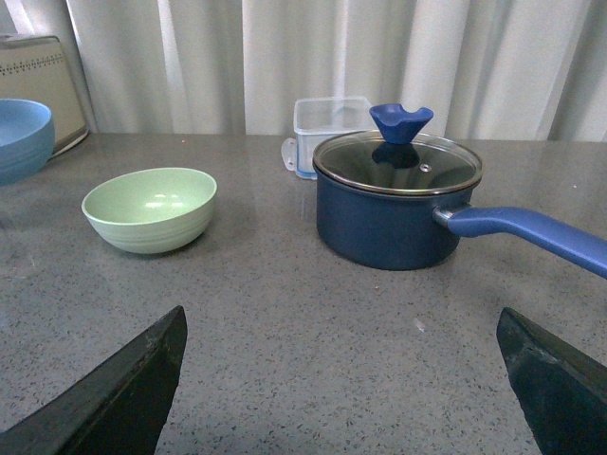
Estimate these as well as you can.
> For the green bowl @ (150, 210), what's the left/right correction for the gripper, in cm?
The side offset from the fingertips to the green bowl @ (150, 210) works out to 19.3 centimeters left.
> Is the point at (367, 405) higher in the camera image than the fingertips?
No.
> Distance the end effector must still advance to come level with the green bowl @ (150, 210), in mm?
The remaining forward travel before the fingers are even with the green bowl @ (150, 210) is 327 millimeters.
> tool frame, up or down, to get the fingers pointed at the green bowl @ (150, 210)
In the gripper frame, the vertical direction toward the green bowl @ (150, 210) is down.
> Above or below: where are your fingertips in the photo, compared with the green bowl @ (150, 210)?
In the photo, the fingertips are below the green bowl @ (150, 210).
